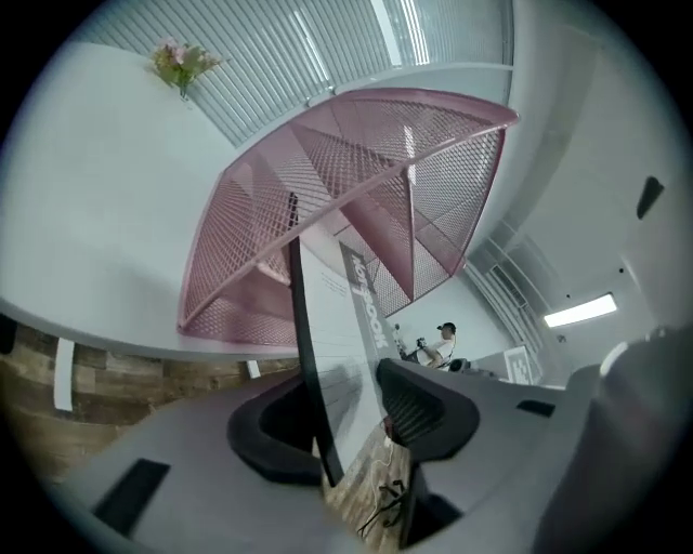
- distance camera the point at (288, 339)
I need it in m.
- Somewhere near 0.183m.
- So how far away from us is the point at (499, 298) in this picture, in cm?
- 225.3cm or so.
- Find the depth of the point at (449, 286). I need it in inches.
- The camera is 114.2in from the point at (449, 286).
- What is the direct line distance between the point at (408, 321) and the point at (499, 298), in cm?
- Close to 171.9cm.
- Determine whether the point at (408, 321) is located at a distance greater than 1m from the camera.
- Yes
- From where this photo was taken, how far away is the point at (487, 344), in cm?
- 231.0cm from the camera.
